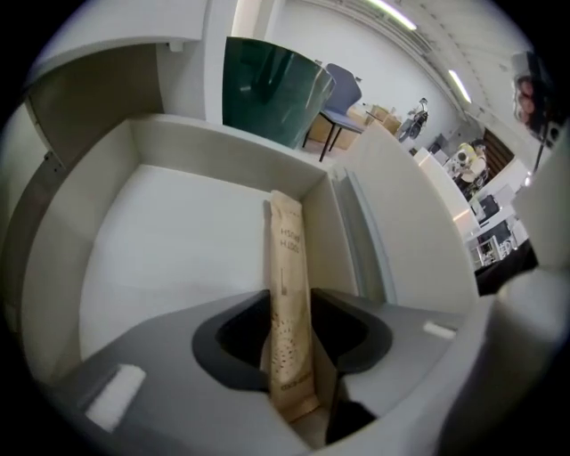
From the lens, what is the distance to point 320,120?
3.740 ft

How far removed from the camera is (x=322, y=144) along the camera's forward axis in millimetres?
1358

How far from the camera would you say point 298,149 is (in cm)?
117.5

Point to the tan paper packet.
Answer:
(285, 258)

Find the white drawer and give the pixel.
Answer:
[179,240]

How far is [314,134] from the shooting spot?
4.169 feet
